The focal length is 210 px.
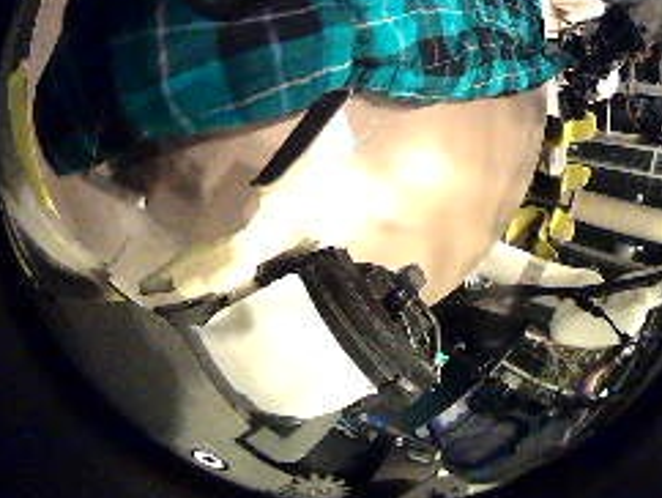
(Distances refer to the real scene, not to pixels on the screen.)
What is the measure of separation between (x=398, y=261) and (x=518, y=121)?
0.306 meters

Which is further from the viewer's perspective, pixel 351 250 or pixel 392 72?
pixel 351 250

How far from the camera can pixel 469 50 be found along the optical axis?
0.315 feet

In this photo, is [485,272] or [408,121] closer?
[408,121]

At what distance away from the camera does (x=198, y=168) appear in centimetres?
11.3

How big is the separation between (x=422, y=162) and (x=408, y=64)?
0.094 meters

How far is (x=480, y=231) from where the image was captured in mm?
289

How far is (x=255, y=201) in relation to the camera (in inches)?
5.39

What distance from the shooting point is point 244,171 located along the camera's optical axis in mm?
123

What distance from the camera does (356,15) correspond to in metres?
0.064

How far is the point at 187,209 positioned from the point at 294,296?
111mm

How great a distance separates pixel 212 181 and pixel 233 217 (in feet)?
0.091

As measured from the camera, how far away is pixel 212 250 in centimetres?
14.8

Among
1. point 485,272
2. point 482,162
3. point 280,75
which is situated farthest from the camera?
point 485,272

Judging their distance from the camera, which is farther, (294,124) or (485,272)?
(485,272)

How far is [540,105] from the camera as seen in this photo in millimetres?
226

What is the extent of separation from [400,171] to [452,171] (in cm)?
7.8

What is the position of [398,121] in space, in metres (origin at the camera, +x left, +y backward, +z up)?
(-0.053, -0.136, 0.096)

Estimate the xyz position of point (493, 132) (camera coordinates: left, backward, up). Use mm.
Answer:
(-218, -192, 129)

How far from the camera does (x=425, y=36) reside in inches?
3.27

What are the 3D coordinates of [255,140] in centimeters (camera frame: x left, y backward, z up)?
(4.9, -11.4, 6.0)

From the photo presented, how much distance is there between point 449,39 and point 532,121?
0.334m

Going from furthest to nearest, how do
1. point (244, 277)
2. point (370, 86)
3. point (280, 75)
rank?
point (244, 277) > point (370, 86) > point (280, 75)
